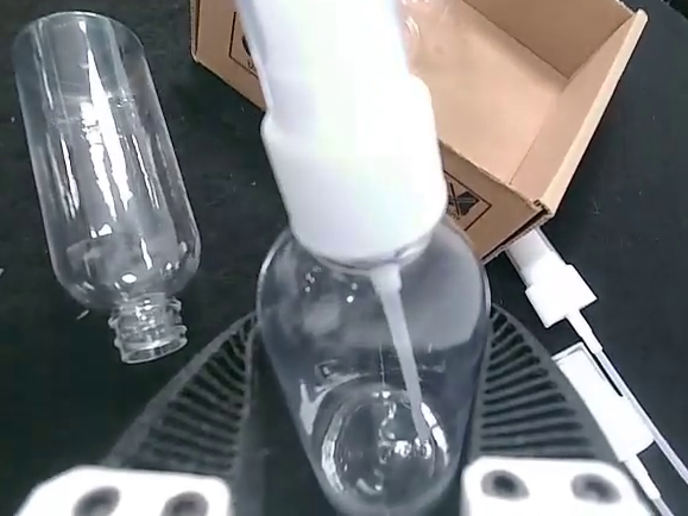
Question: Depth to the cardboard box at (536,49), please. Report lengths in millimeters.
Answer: Looking through the camera, the cardboard box at (536,49) is about 294 mm away.

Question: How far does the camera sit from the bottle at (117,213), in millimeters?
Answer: Relative to the camera, the bottle at (117,213) sits at a depth of 157 mm.

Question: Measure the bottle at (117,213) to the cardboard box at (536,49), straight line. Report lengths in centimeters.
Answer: The cardboard box at (536,49) lies at a distance from the bottle at (117,213) of about 23.2 cm.

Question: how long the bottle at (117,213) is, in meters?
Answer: The length of the bottle at (117,213) is about 0.113 m.

